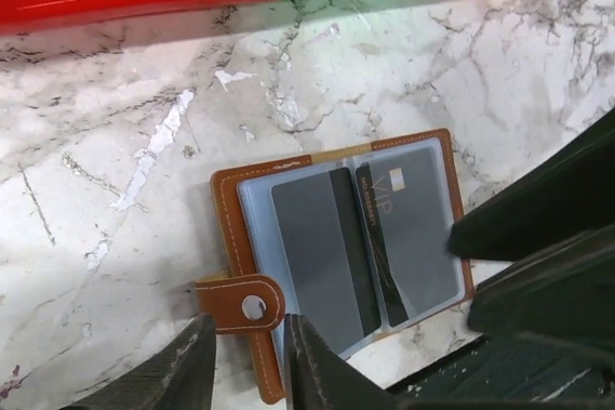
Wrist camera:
Question: If the robot picked up the brown card holder near [224, 289], which horizontal direction would it need to carry it to reach the dark grey credit card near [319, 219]?
Answer: Right

Question: From what you can see on screen, is the brown card holder near [224, 289] up or down from the dark grey credit card?
Answer: Down

